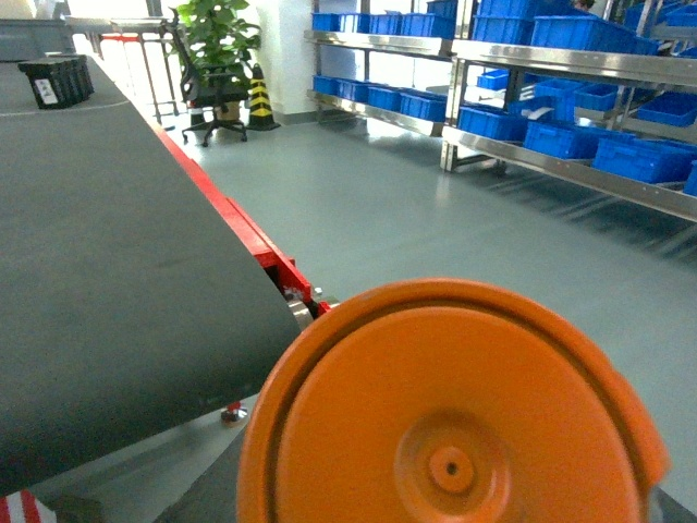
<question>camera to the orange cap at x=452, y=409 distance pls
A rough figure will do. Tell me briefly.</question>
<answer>Around 75 millimetres.</answer>
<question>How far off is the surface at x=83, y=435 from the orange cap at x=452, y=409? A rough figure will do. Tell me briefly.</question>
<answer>About 423 millimetres apart.</answer>
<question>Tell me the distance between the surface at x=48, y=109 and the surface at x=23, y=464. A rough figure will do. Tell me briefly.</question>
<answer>About 1404 millimetres, straight-line.</answer>
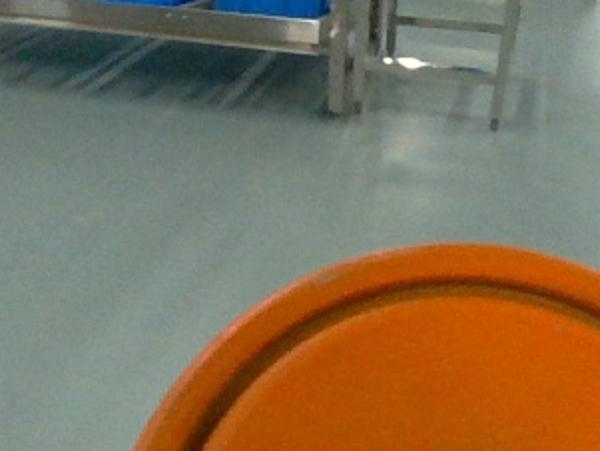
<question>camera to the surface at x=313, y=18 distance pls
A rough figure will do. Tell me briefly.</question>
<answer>Around 2466 millimetres.</answer>
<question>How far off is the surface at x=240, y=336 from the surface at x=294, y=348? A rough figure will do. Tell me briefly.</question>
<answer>About 5 millimetres apart.</answer>
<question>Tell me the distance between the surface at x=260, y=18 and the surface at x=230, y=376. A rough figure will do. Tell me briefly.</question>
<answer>About 2500 millimetres, straight-line.</answer>
